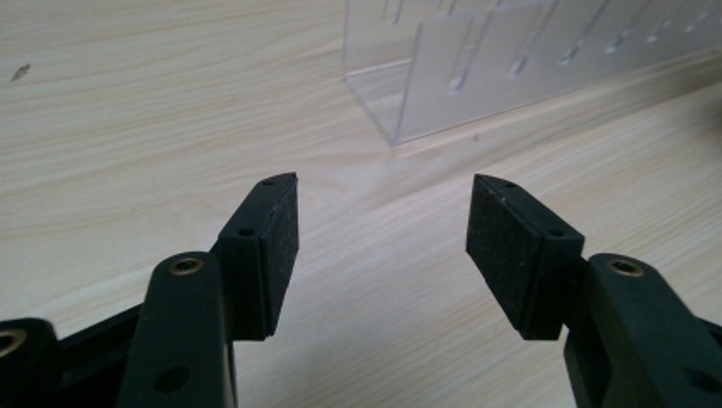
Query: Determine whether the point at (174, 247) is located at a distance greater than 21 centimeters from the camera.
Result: no
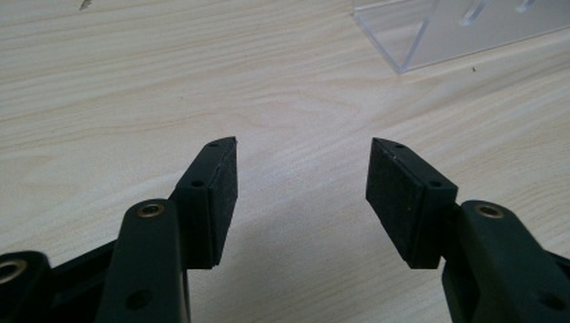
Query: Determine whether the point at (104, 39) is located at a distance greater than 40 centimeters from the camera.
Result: no
